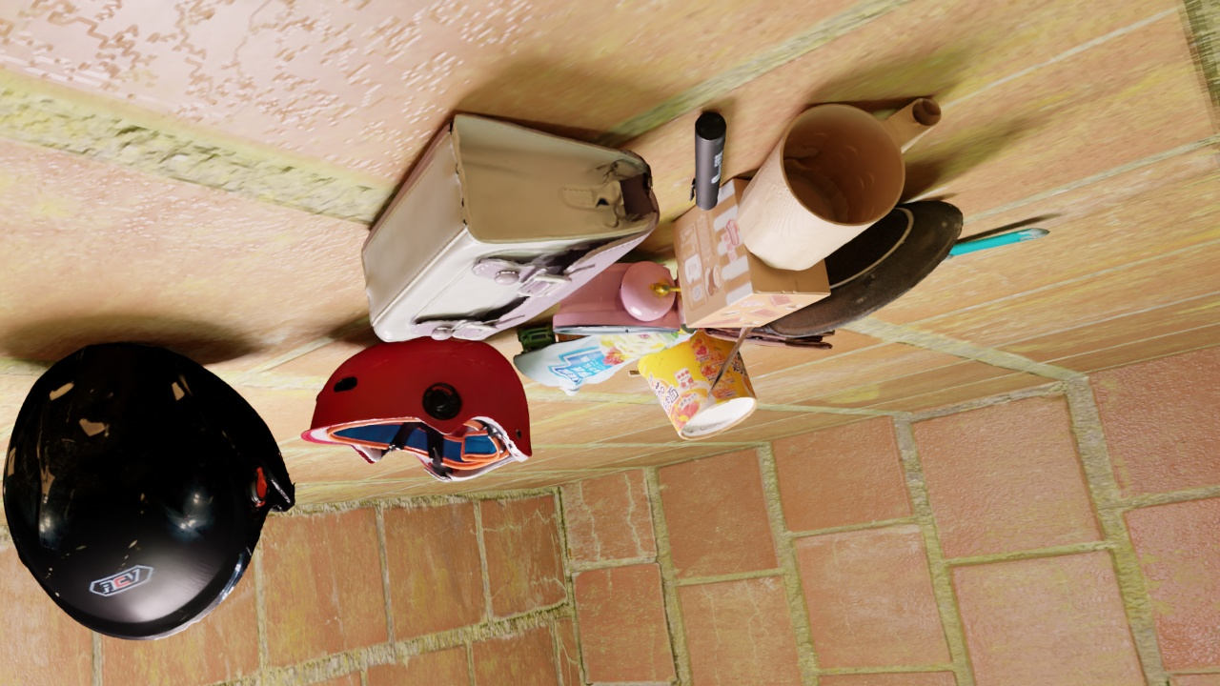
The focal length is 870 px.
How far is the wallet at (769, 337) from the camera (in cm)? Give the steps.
Edge pixels: (704, 328), (831, 336)
Real span ≈ 15.3 cm
Apparent span = √((831 - 704)² + (336 - 328)²) = 127 px
Distance from the camera = focal length × real span / apparent span = 870 × 15.3 / 127 = 104.8 cm
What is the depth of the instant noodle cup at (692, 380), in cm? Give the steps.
Edge pixels: (679, 343), (722, 433)
Real span ≈ 12.7 cm
Apparent span = √((722 - 679)² + (433 - 343)²) = 100 px
Distance from the camera = focal length × real span / apparent span = 870 × 12.7 / 100 = 110.5 cm
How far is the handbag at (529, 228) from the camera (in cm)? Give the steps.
Edge pixels: (371, 228), (655, 227)
Real span ≈ 19.6 cm
Apparent span = √((655 - 371)² + (228 - 227)²) = 284 px
Distance from the camera = focal length × real span / apparent span = 870 × 19.6 / 284 = 60.0 cm
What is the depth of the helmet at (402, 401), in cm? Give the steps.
Edge pixels: (301, 434), (531, 446)
Real span ≈ 25.2 cm
Apparent span = √((531 - 301)² + (446 - 434)²) = 230 px
Distance from the camera = focal length × real span / apparent span = 870 × 25.2 / 230 = 95.3 cm
